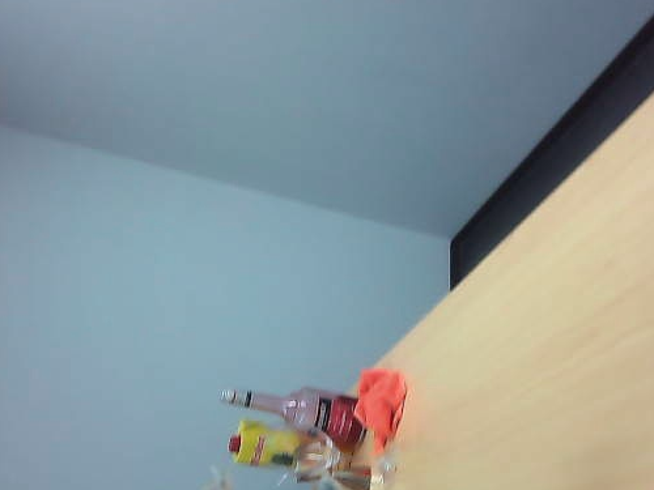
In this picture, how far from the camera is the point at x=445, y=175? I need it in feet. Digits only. 7.9
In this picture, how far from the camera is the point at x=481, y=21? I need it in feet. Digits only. 5.7
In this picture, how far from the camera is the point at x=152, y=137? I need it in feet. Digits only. 7.9
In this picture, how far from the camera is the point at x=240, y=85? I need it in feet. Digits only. 6.9
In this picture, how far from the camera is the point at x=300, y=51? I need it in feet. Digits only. 6.4
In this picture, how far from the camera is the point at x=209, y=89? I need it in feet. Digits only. 7.0
